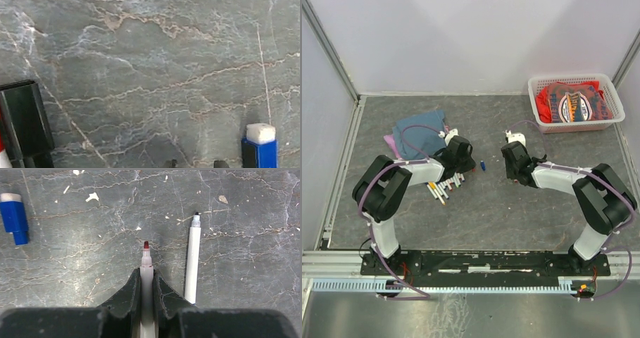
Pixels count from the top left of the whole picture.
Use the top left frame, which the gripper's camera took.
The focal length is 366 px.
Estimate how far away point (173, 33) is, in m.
0.144
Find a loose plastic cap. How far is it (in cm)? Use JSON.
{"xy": [261, 164], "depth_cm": 16.2}
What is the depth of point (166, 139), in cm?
15.1
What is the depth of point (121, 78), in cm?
13.8
